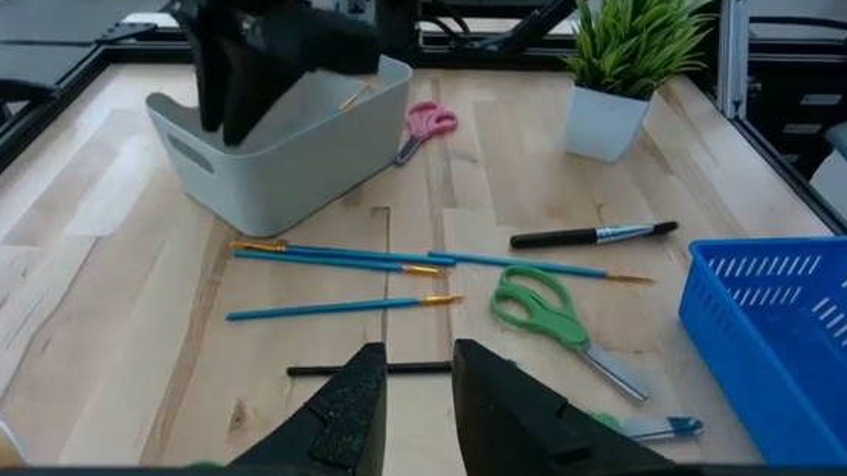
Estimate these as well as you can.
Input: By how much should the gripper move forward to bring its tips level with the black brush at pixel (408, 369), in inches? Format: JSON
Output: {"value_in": 6.7}
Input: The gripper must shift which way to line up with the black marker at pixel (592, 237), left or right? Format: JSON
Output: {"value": "right"}
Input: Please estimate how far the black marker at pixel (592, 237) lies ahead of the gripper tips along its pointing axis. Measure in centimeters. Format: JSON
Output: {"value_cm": 27.8}
